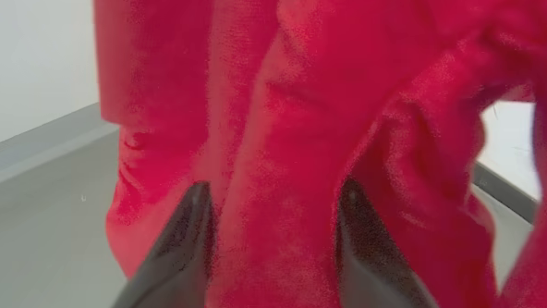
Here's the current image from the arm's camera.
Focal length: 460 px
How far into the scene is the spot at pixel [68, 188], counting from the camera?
0.753 m
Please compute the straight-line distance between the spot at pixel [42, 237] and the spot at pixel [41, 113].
0.232 m
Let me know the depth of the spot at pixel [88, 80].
0.814 m
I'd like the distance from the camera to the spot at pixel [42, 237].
0.679 m
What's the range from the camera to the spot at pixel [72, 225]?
0.703 m
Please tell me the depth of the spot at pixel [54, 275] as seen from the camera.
0.639 m
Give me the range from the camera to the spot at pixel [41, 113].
0.785 m
